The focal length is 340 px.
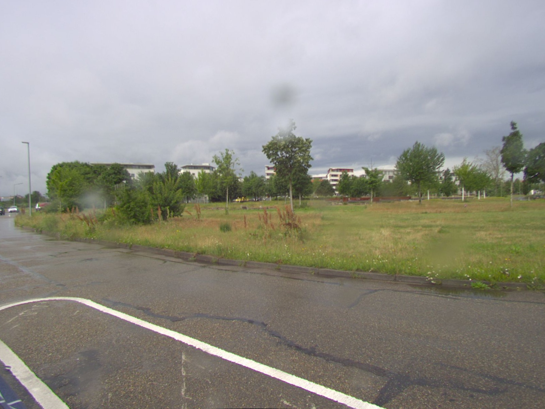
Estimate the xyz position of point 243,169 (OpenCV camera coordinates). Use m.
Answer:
(-2.59, -2.96, 29.65)

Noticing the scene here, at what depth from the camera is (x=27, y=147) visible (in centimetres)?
3485

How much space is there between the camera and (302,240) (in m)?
11.1

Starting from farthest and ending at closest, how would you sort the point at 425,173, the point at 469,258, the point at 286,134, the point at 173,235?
the point at 425,173 → the point at 286,134 → the point at 173,235 → the point at 469,258

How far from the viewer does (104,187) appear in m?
44.7

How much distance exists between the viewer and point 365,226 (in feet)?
54.3

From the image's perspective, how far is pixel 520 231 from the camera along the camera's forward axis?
1202cm

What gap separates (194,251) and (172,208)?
39.4 feet

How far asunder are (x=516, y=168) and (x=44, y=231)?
33.6m

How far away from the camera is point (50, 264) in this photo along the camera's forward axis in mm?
8800

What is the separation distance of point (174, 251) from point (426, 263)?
23.0 feet

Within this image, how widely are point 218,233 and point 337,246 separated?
4.70 m

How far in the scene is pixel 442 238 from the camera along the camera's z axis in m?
10.9

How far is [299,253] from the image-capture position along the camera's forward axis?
899 centimetres

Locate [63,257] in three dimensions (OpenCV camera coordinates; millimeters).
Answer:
(-6512, 1615, 10291)

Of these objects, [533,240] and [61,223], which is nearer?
[533,240]

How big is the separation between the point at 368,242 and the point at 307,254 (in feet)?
8.43

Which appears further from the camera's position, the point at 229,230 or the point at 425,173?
the point at 425,173

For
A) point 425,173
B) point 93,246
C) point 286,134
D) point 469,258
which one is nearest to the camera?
point 469,258

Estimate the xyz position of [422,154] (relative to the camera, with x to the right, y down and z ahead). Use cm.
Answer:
(1722, -553, 3997)

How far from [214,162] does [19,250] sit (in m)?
18.5

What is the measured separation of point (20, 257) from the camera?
395 inches
